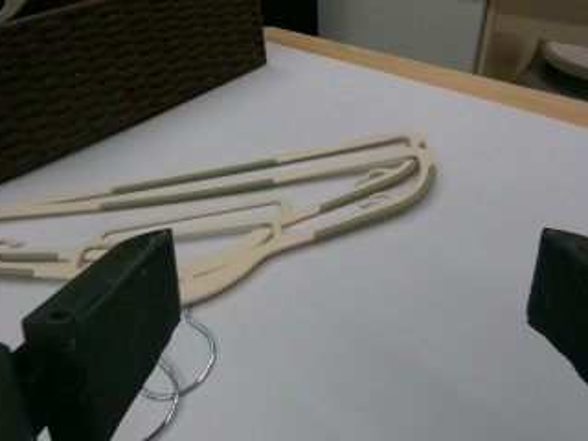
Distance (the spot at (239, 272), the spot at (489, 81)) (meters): 0.40
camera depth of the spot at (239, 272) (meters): 0.27
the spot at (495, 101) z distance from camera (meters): 0.40
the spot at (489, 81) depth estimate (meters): 0.48
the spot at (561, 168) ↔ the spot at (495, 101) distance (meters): 0.12
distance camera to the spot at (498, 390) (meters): 0.20
